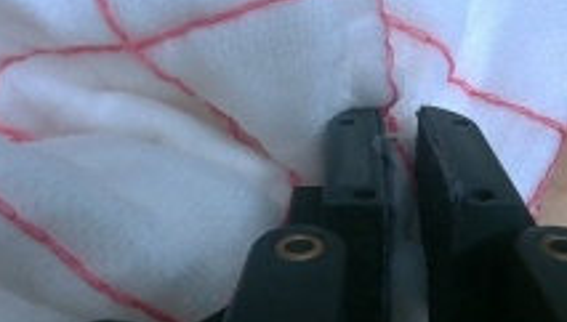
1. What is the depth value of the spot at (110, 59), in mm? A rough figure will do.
100mm
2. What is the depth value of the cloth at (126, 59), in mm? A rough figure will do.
99mm
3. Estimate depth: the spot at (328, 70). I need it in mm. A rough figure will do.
94mm
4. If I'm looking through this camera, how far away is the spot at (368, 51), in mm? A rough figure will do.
94mm
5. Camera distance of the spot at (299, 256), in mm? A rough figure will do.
69mm
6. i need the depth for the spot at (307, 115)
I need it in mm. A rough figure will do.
97mm
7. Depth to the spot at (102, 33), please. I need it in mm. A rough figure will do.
97mm
